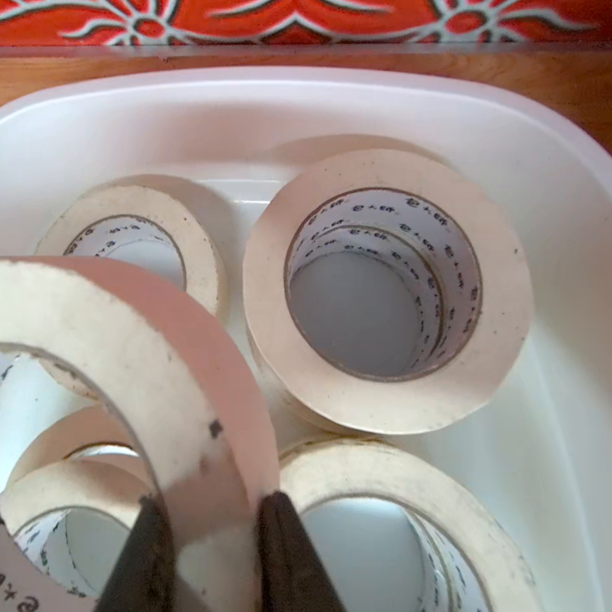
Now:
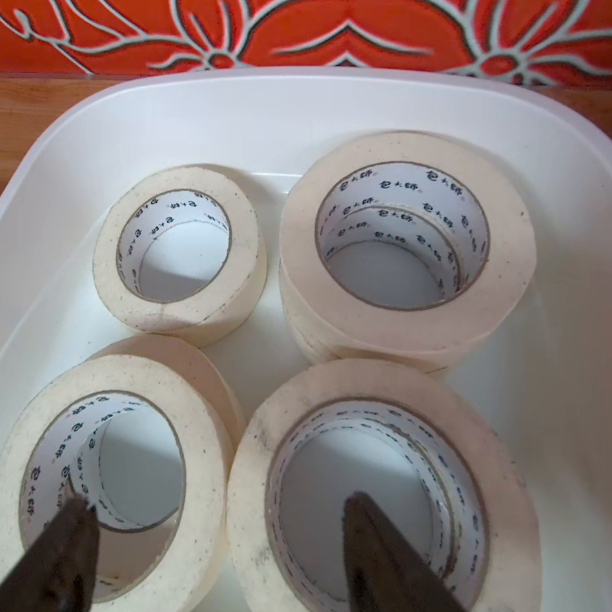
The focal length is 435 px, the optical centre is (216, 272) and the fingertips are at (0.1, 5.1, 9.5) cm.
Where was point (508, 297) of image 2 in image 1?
[505, 357]
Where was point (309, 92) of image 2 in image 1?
[263, 99]
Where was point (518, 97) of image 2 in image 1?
[508, 105]
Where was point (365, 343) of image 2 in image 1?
[352, 424]
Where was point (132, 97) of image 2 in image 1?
[48, 110]
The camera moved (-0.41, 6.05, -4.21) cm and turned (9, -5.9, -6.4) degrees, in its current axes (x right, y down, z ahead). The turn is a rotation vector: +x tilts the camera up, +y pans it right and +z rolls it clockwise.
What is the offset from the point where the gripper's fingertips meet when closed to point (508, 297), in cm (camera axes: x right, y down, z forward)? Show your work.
Same point in image 1: (505, 357)
Lens distortion: small
With the camera's turn undone = (505, 357) rotated by (-9, 5.9, 6.4) degrees = (576, 481)
Disparity in y = 481 - 297 = 184 px
Pixels from centre = 481 - 272 = 209 px
Depth = (focal length * move down - pixels from centre * move ahead) / disparity = (435 * 6.05 - 209 * (-4.21)) / 184 = (2631.75 - (-879.89)) / 184 = 3511.64 / 184 = 19.1 cm
Right of the camera = (x - centre x) * depth / focal length = (508 - 216) * 19.1 / 435 = 12.8 cm
Down from the camera = (y - centre y) * depth / focal length = (297 - 272) * 19.1 / 435 = 1.1 cm
Offset = (right, down, depth) - fingertips = (12.8, 1.1, 19.1) - (0.1, 5.1, 9.5) = (12.7, -4.0, 9.6) cm
Between the fingers? no
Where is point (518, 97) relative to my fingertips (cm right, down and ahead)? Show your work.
Same point in image 1: (508, 105)
Lens distortion: small
With the camera's turn undone = (508, 105) rotated by (-9, 5.9, 6.4) degrees = (578, 206)
Disparity in y = 206 - 97 = 109 px
Pixels from centre = 206 - 272 = -66 px
Depth = (focal length * move down - pixels from centre * move ahead) / disparity = (435 * 6.05 - (-66) * (-4.21)) / 109 = (2631.75 - 277.86) / 109 = 2353.89 / 109 = 21.6 cm
Right of the camera ≈ 15.1 cm
Down from the camera ≈ -8.1 cm
Offset = (right, down, depth) - fingertips = (15.1, -8.1, 21.6) - (0.1, 5.1, 9.5) = (15.0, -13.2, 12.1) cm
Between the fingers? no
